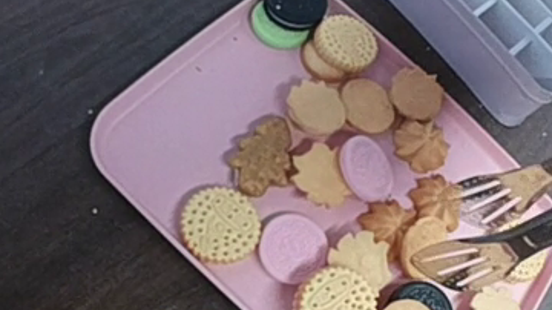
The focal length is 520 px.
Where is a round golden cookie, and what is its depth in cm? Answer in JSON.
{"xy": [221, 221], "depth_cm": 30.5}
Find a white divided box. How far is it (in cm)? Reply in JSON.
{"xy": [511, 13], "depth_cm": 36.3}
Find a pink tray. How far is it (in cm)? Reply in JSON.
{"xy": [163, 140], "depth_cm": 32.4}
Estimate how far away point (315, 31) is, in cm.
35.9
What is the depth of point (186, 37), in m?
0.35
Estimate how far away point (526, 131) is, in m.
0.40
